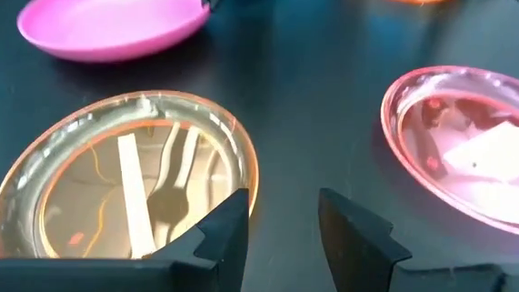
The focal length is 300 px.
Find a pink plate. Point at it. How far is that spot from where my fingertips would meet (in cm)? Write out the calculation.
Where the fingertips would meet: pixel (282, 200), depth ≈ 11.0 cm
Pink plate: pixel (94, 22), depth ≈ 33.3 cm
Forward = object depth - fingertip depth = 33.3 - 11.0 = 22.3 cm
Right of the fingertips ≈ -19.4 cm
Down from the fingertips ≈ -16.3 cm
Distance = √(forward² + right² + down²) = √(22.3² + (-19.4)² + (-16.3)²) = 33.8 cm
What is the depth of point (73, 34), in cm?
31.6
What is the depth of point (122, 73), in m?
0.277
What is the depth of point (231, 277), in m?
0.071
